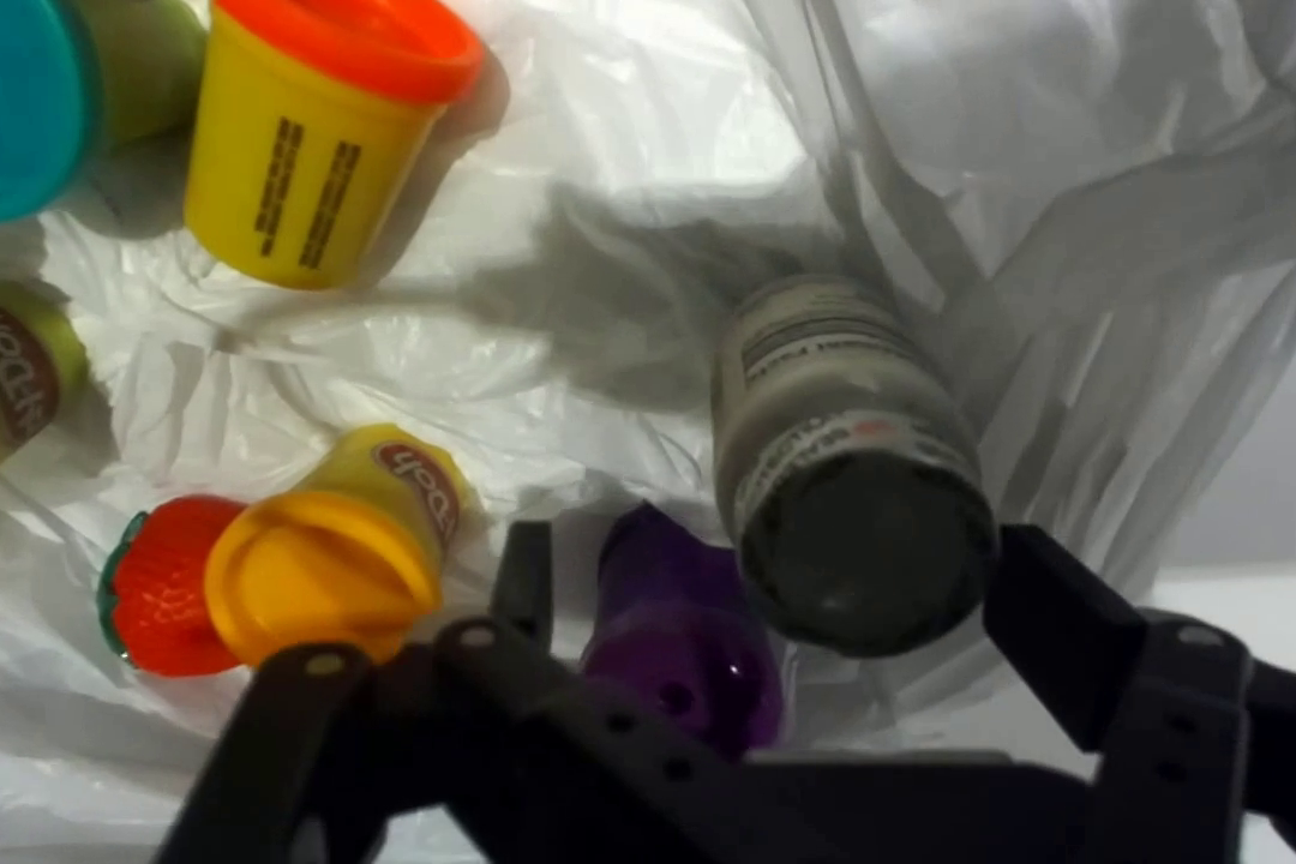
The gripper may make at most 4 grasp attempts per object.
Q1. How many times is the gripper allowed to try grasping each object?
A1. It is allowed at most 4 grasp attempts per object.

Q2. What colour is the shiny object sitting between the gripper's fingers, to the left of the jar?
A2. Purple

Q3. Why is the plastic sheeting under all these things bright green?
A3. The plastic sheeting is actually white, not green.

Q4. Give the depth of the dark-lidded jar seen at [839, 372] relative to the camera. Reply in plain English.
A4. Seen from the camera, the dark-lidded jar seen at [839, 372] lies at a depth of 6 inches.

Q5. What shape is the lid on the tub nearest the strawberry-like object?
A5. Round, like a disc

